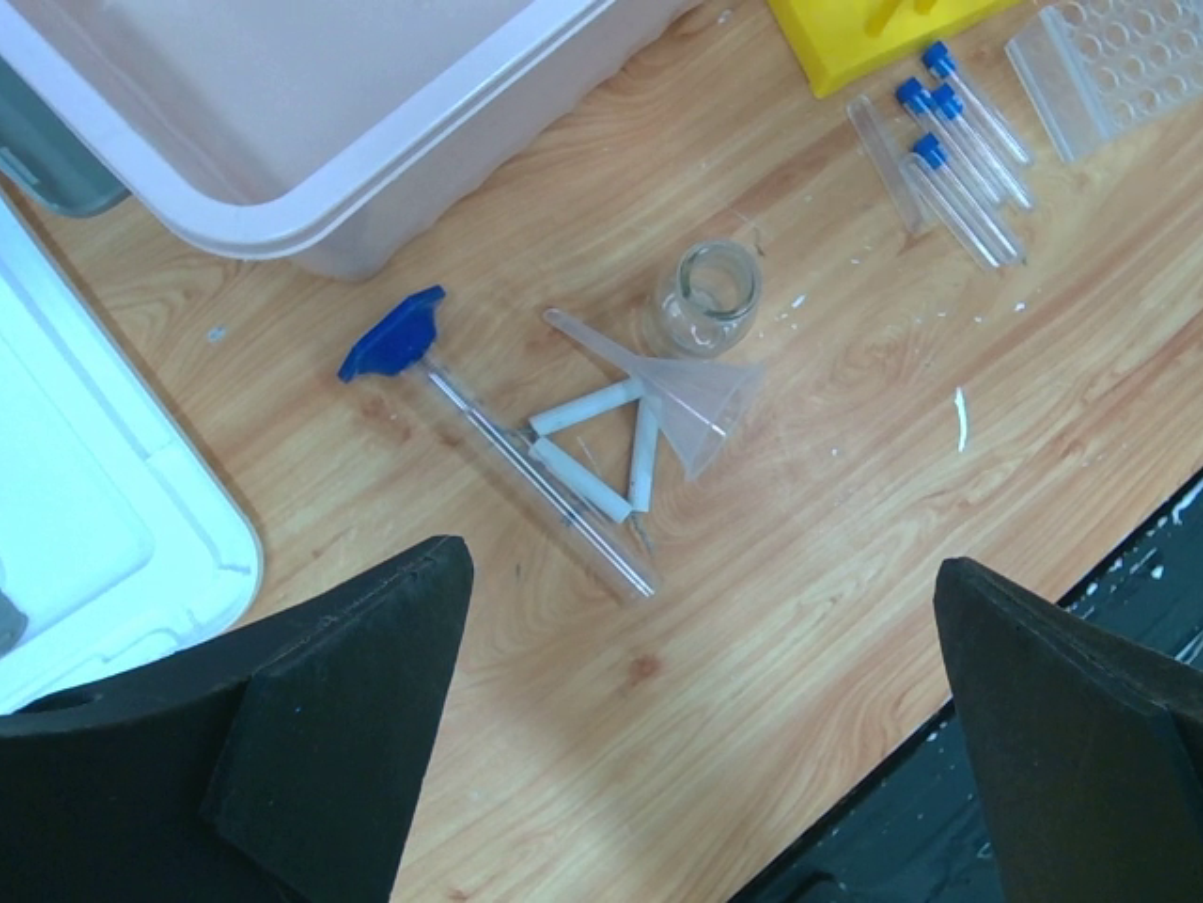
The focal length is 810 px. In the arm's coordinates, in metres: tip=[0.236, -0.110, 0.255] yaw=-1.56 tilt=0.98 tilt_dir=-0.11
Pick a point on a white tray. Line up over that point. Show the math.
White tray: at (23, 471)
Going straight down, the gripper lands at: (612, 547)
Error right in the image ≈ -0.250 m
Error up in the image ≈ 0.028 m
Image right, in the arm's axes = (cos(yaw), sin(yaw)) = (cos(-1.56), sin(-1.56)) = (0.011, -1.000)
Image up, in the arm's axes = (-sin(yaw), cos(yaw)) = (1.000, 0.011)
Move = error right · image right + error up · image up = -0.250 · (0.011, -1.000) + 0.028 · (1.000, 0.011) = (0.025, 0.250) m
Target = tip + move = (0.236, -0.110) + (0.025, 0.250) = (0.261, 0.140) m
Length of the move = √(0.025² + 0.250²) = 0.251 m
Already lined up (within 0.02 m)? 0.251 ≥ 0.02, so no
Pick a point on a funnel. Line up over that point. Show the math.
Funnel: at (690, 405)
Going straight down, the gripper lands at: (612, 547)
Error right in the image ≈ 0.034 m
Error up in the image ≈ 0.067 m
Image right, in the arm's axes = (cos(yaw), sin(yaw)) = (cos(-1.56), sin(-1.56)) = (0.011, -1.000)
Image up, in the arm's axes = (-sin(yaw), cos(yaw)) = (1.000, 0.011)
Move = error right · image right + error up · image up = 0.034 · (0.011, -1.000) + 0.067 · (1.000, 0.011) = (0.067, -0.033) m
Target = tip + move = (0.236, -0.110) + (0.067, -0.033) = (0.303, -0.143) m
Length of the move = √(0.067² + (-0.033)²) = 0.075 m
Already lined up (within 0.02 m)? 0.075 ≥ 0.02, so no
